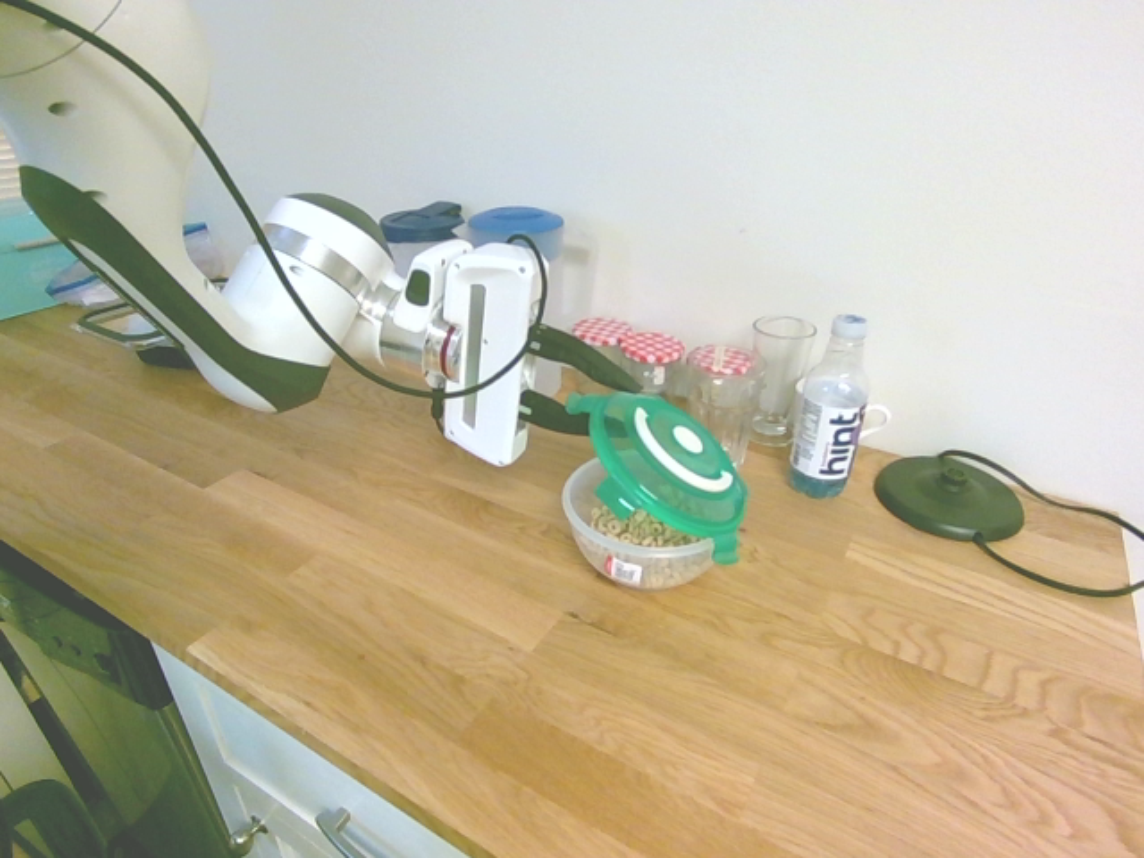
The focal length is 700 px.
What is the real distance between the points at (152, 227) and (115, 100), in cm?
7.1
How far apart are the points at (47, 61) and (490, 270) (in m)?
0.30
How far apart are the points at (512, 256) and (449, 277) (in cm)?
5.8
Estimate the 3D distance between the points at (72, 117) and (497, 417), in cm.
36.3
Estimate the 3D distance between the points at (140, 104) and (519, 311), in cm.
28.3
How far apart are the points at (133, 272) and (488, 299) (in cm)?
24.9
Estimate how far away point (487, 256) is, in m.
0.55
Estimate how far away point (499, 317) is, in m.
0.57
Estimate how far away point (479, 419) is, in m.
0.63
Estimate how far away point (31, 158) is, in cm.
35.5
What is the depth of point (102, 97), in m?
0.33
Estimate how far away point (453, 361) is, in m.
0.61
